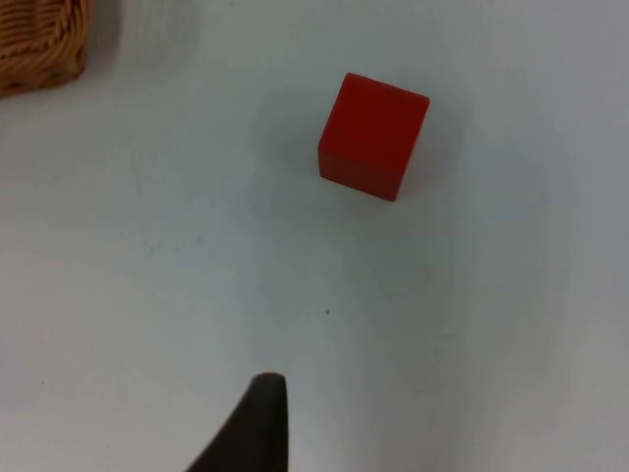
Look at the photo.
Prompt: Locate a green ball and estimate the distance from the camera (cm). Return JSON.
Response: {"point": null, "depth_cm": null}

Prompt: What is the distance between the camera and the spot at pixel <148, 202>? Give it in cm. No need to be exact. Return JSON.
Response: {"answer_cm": 37}

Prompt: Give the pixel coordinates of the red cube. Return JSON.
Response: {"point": [373, 136]}

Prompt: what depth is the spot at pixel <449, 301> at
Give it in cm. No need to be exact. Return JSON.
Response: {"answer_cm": 35}

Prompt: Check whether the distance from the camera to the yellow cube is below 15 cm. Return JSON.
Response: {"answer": null}

